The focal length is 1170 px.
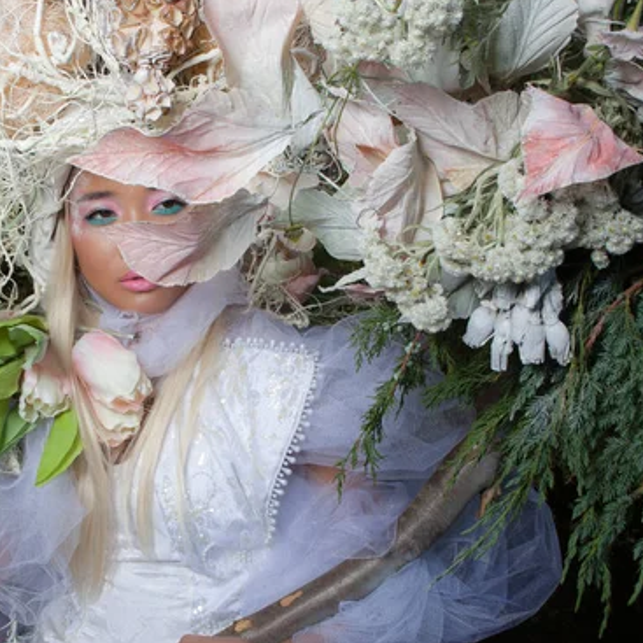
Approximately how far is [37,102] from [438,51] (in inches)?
18.3

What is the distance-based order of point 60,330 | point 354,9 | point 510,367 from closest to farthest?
1. point 354,9
2. point 510,367
3. point 60,330

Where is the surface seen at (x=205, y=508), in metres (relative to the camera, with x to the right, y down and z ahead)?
(-0.12, 0.19, 1.21)

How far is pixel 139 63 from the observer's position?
1090mm

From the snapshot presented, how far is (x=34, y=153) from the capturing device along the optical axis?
44.7 inches

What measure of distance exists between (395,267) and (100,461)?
1.57 ft

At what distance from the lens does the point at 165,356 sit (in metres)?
1.20

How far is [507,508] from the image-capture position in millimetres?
949

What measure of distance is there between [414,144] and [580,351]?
0.21 m

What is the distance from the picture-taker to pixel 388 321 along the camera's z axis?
990 millimetres

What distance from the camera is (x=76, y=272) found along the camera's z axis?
1.22 metres

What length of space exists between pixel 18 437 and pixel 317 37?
0.51 m

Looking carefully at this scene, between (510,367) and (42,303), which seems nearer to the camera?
(510,367)

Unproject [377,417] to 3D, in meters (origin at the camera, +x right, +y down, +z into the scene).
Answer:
(0.05, 0.08, 1.01)

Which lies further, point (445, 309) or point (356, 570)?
point (356, 570)

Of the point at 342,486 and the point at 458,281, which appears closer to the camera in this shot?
the point at 458,281

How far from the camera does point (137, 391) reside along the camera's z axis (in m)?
1.17

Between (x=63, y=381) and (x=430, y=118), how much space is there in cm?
52

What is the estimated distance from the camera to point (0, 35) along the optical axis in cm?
114

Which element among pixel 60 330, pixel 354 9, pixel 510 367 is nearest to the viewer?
pixel 354 9

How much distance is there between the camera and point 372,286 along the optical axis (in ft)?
2.94

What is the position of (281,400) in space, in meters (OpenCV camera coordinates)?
(-0.04, 0.08, 1.20)

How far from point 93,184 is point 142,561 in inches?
16.0
